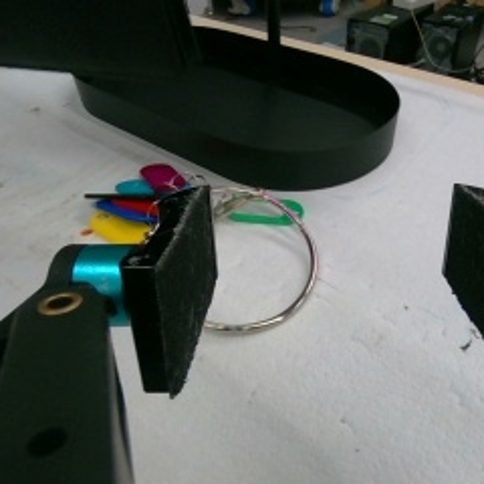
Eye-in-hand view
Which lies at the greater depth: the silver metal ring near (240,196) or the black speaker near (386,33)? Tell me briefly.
Probably the black speaker.
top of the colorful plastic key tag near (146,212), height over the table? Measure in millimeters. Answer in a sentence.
Its top is 15 millimetres up.
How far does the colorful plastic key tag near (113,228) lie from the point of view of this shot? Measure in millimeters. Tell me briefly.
Around 241 millimetres.
